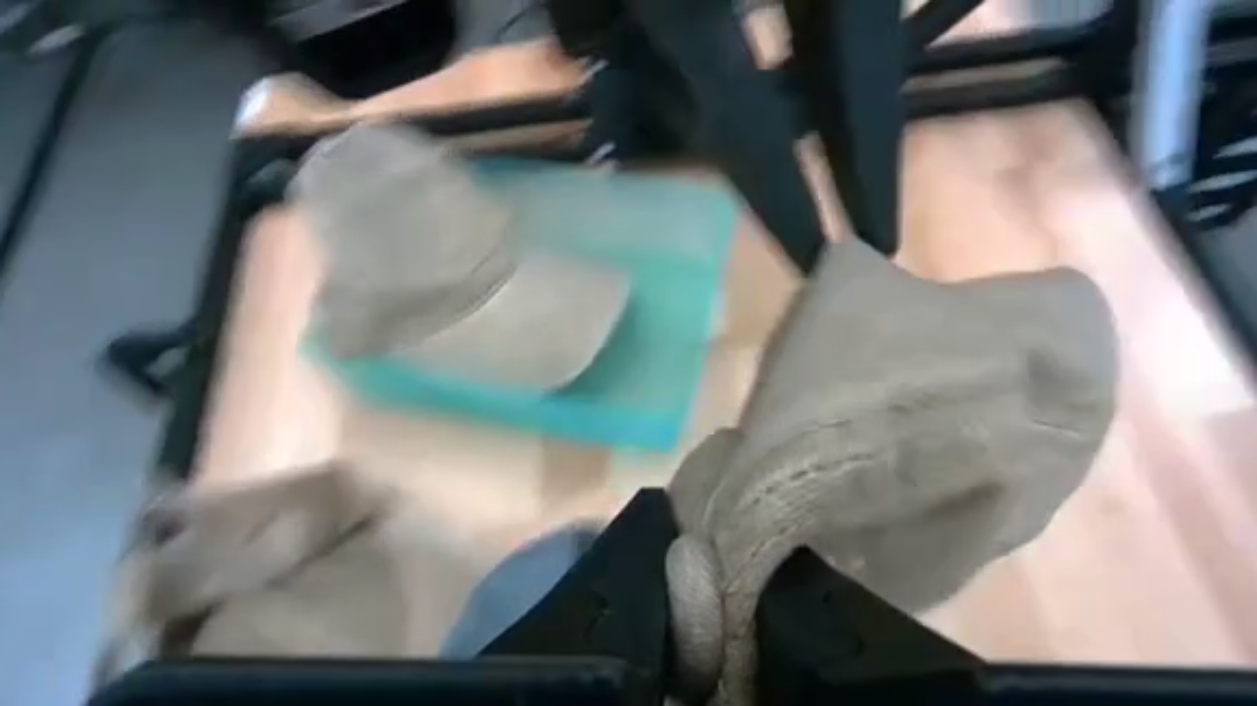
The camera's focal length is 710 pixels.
| the hat maximum length | 212 mm |
